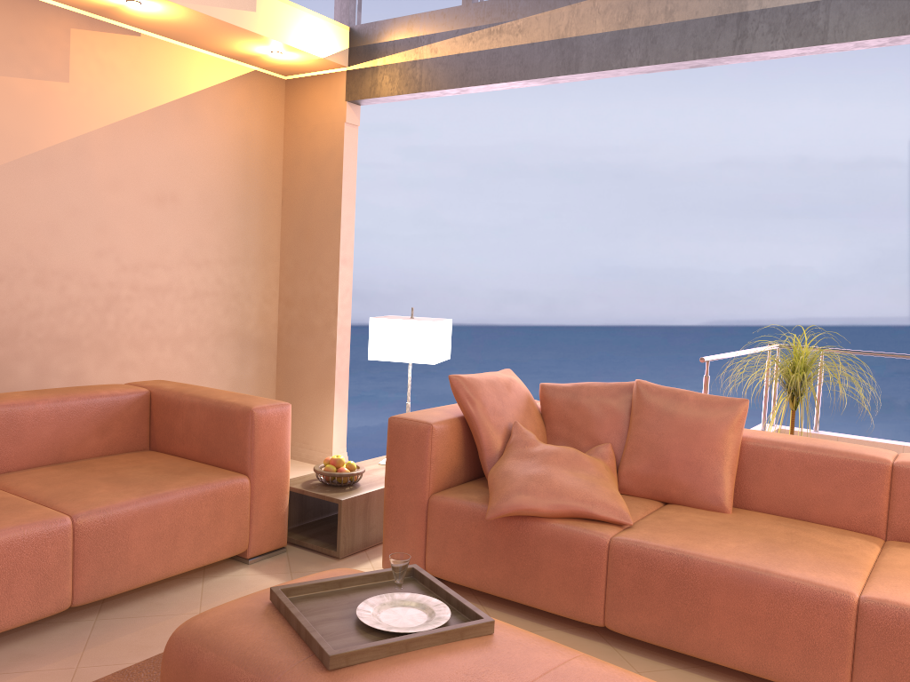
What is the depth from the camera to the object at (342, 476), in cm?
360.1
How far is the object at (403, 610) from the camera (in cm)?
199.8
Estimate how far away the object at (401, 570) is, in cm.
218.8
